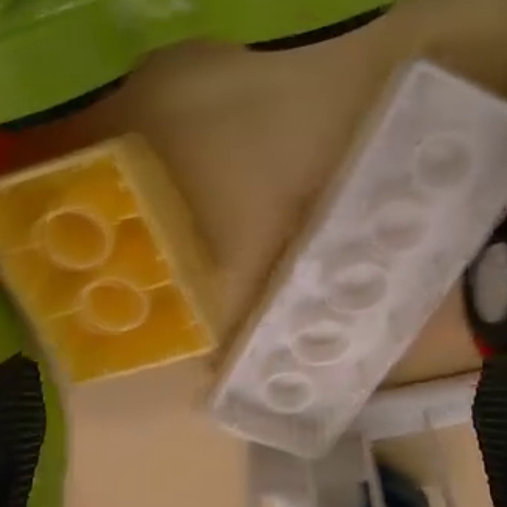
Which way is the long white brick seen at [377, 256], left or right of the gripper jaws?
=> Right
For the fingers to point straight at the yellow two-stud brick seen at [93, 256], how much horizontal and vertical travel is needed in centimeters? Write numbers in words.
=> Left by three centimetres, up by one centimetre
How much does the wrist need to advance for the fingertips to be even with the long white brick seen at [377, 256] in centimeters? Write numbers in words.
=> Four centimetres
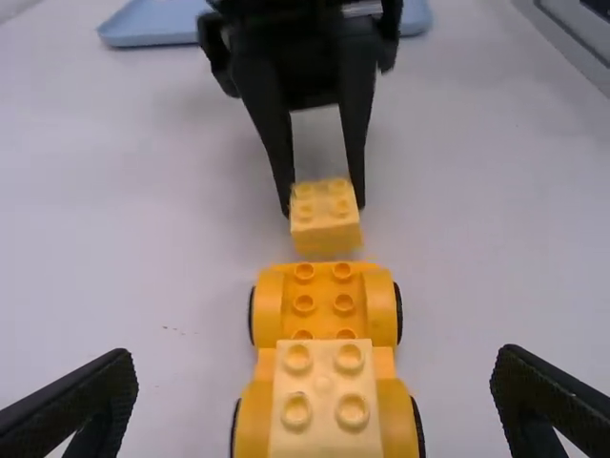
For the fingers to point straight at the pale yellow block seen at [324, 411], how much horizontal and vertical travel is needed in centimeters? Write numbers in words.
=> Right by zero centimetres, down by two centimetres
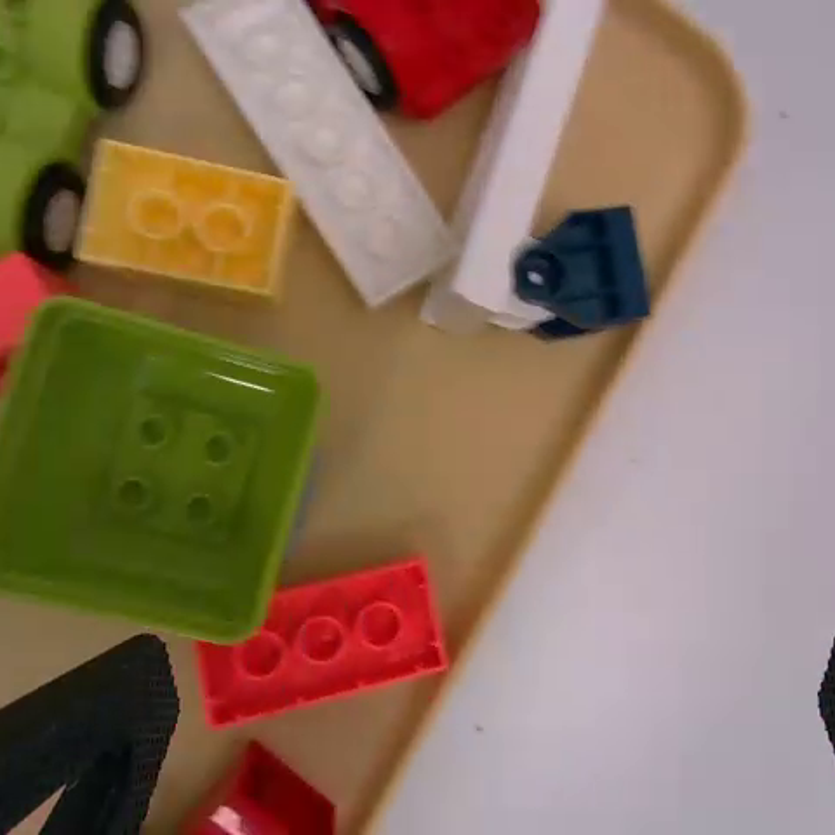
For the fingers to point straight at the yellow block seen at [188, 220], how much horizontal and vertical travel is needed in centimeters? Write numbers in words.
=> Left by eight centimetres, up by four centimetres
